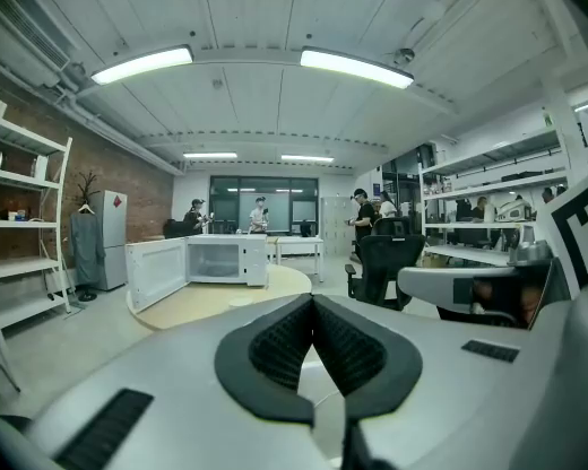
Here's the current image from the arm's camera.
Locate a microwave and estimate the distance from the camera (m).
(219, 260), 0.90 m
